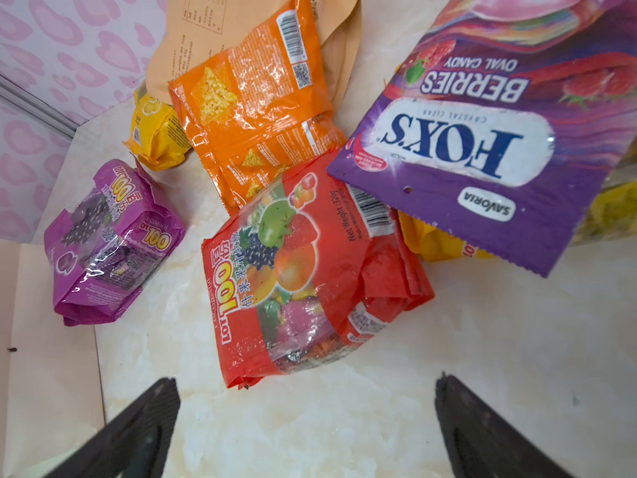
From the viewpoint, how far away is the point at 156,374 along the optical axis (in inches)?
10.48

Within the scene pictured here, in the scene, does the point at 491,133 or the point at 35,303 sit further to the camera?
the point at 35,303

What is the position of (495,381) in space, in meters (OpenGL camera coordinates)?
(0.104, -0.078, -0.163)

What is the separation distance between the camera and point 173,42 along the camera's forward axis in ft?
0.957

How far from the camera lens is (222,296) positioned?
0.206 meters

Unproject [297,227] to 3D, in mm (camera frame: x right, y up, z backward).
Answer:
(-15, 8, -187)

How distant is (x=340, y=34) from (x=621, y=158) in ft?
0.709

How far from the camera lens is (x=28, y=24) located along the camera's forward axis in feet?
1.437

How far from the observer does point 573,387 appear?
0.150 meters

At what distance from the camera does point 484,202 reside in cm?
12.9

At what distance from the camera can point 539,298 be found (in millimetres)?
168

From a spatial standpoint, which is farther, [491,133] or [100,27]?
[100,27]

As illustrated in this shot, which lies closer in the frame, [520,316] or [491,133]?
[491,133]

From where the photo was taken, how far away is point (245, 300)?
19.3cm

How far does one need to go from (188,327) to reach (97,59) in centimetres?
55.1

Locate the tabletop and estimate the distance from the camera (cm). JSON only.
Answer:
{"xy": [504, 351], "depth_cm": 16.6}

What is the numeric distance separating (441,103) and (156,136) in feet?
1.063

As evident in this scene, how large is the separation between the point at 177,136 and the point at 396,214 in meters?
0.299
